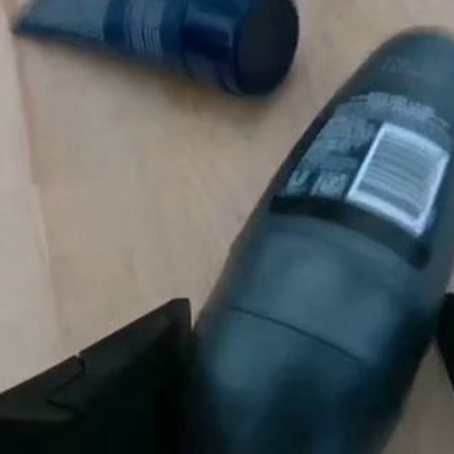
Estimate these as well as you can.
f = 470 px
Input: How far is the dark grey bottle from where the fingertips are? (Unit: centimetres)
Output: 2.9
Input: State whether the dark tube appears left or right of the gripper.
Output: left
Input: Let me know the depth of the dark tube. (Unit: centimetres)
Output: 11.9
